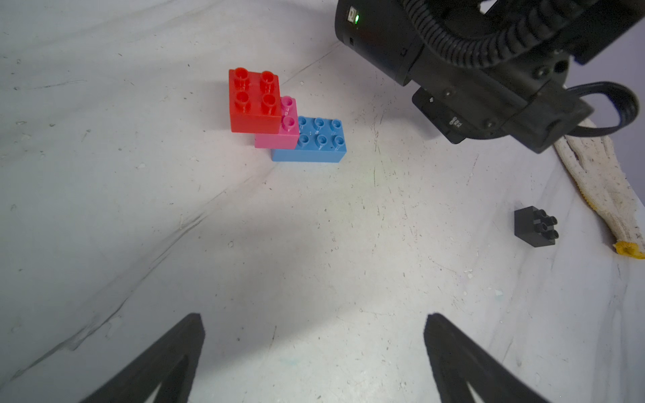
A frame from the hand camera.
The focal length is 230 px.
For the black brick located at (x=535, y=226), what's the left/right correction for the gripper? Answer in a sentence.
The side offset from the fingertips to the black brick located at (x=535, y=226) works out to 9.4 in to the right.
The red brick located at (x=254, y=101) — left of the gripper or not?
yes
Check whether the pink brick located at (x=278, y=135) sits less than 2 in away from the jaw tips.
no
Compute the x-y correction (gripper frame, no approach) needed to point the gripper at the longer light-blue brick located at (x=313, y=142). Answer in a sentence.
In the plane normal to the approach direction, the tool must move to align with the longer light-blue brick located at (x=313, y=142) by 0.1 in to the left and 1.6 in up.
What advance is still needed to bring the fingertips level with the black brick located at (x=535, y=226)? Answer in a sentence.
Along where the gripper points, the separation between its tips and the black brick located at (x=535, y=226) is 5.7 in.
